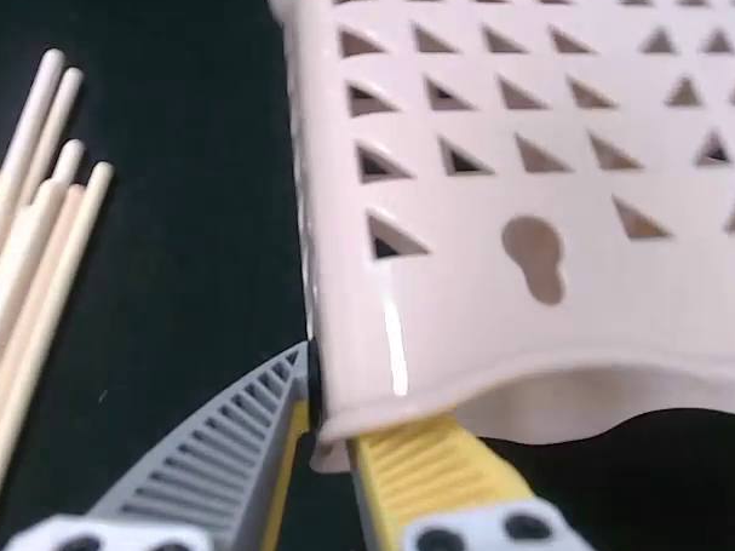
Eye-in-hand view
For the log: distance between the point at (128, 189) and the point at (222, 52)? Use metres. Round it.
Answer:
0.06
Report the depth value at the point at (128, 189). Use metres. Round it.
Answer:
0.18
How far is the point at (185, 265) from me, looking through this camera? Use metres. Round it.
Answer:
0.18
I'm wondering how far the point at (185, 265) is from the point at (95, 189). Use metres. Round it.
Answer:
0.04
